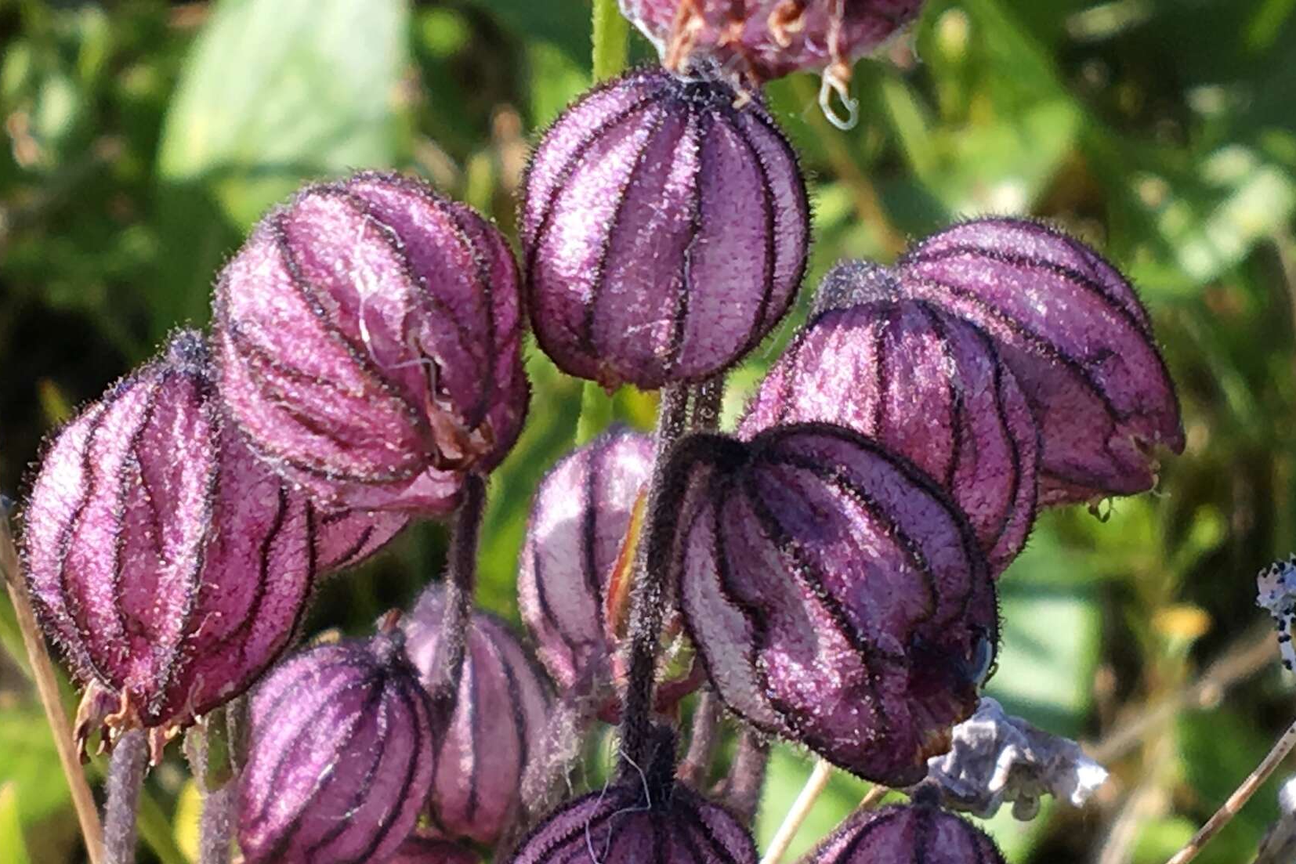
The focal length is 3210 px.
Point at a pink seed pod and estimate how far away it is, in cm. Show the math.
Pixel: (165, 545)
Endpoints: (146, 366), (184, 722)
Size in the image = √((184 − 146)² + (722 − 366)²) = 358 px
Real size ≈ 1.5 cm
Depth = focal length × real size ÷ size in the image = 3210 × 1.5 ÷ 358 = 13.4 cm
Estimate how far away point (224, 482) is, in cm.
13.7
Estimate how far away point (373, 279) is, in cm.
13.2
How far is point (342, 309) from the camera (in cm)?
13.3
